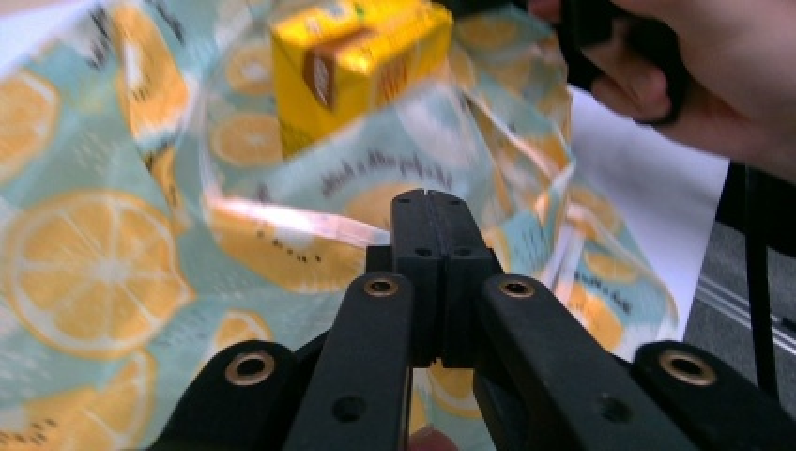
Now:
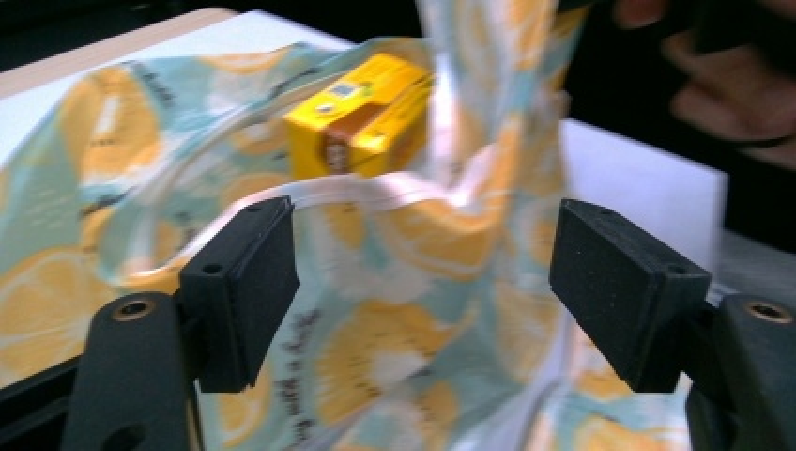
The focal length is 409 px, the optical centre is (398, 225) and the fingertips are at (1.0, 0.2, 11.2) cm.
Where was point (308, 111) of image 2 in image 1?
[294, 23]
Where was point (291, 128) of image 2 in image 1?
[277, 42]
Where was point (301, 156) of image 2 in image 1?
[288, 78]
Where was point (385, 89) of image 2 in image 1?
[380, 17]
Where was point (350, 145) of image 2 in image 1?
[334, 63]
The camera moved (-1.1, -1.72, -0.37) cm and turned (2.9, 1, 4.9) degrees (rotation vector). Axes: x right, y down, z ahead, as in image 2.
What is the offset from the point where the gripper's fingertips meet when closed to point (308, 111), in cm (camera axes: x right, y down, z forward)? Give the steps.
In image 1: (294, 23)
Lens distortion: small
Corrected for the turn = (294, 23) rotated by (-2.9, -1, -4.9) degrees = (273, 57)
Disparity in y = 57 − 111 = -54 px
Pixels from centre = 57 − 225 = -168 px
Depth = (focal length × move down − pixels from centre × move ahead) / disparity = (409 × (-1.72) − (-168) × (-0.37)) / (-54) = (-703.48 − 62.16) / (-54) = -765.64 / (-54) = 14.2 cm
Right of the camera = (x − centre x) × depth / focal length = (308 − 398) × 14.2 / 409 = -3.1 cm
Down from the camera = (y − centre y) × depth / focal length = (111 − 225) × 14.2 / 409 = -4.0 cm
From the fingertips = (right, down, depth) − fingertips = (-3.1, -4.0, 14.2) − (1.0, 0.2, 11.2) = (-4.1, -4.2, 3.0) cm
Between the fingers? no
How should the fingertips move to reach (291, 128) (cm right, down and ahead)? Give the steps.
In image 1: (277, 42)
Lens distortion: small
Corrected for the turn = (277, 42) rotated by (-2.9, -1, -4.9) degrees = (258, 76)
Disparity in y = 76 − 128 = -52 px
Pixels from centre = 76 − 225 = -149 px
Depth = (focal length × move down − pixels from centre × move ahead) / disparity = (409 × (-1.72) − (-149) × (-0.37)) / (-52) = (-703.48 − 55.13) / (-52) = -758.61 / (-52) = 14.6 cm
Right of the camera = (x − centre x) × depth / focal length = (291 − 398) × 14.6 / 409 = -3.8 cm
Down from the camera = (y − centre y) × depth / focal length = (128 − 225) × 14.6 / 409 = -3.5 cm
From the fingertips = (right, down, depth) − fingertips = (-3.8, -3.5, 14.6) − (1.0, 0.2, 11.2) = (-4.8, -3.7, 3.4) cm
Between the fingers? no
